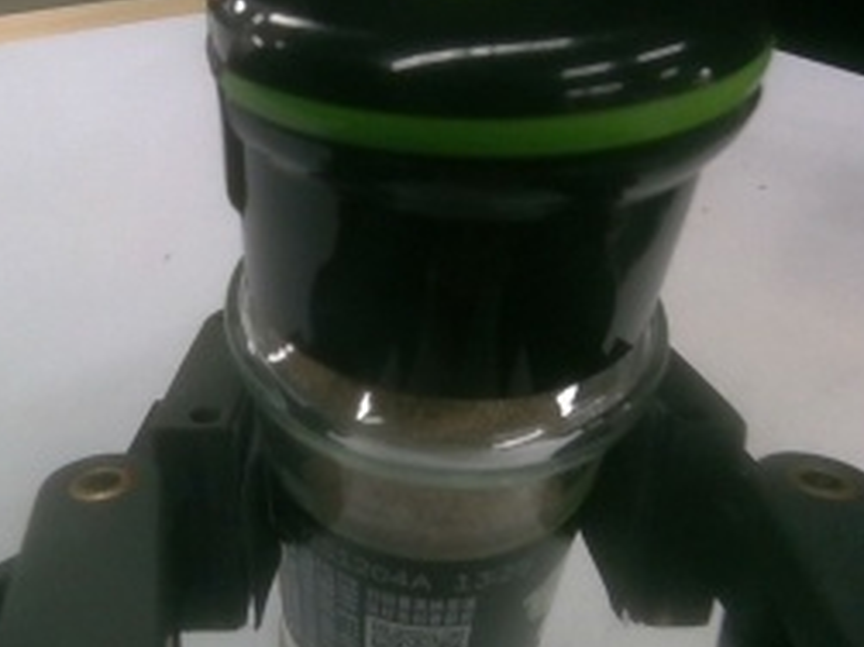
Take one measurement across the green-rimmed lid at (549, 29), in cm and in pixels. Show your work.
Real span ~ 3.7 cm
Opposite edges: (211, 29), (765, 29)
Apparent span = 765 - 211 = 554 px
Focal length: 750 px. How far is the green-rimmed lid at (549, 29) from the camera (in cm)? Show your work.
Distance from the camera = focal length * real span / apparent span = 750 * 3.7 / 554 = 5.0 cm
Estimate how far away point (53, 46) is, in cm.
37.1
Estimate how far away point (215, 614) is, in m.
0.075
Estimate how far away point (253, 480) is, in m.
0.075
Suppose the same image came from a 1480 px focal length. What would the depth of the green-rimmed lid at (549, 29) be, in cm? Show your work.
Distance from the camera = focal length * real span / apparent span = 1480 * 3.7 / 554 = 9.9 cm
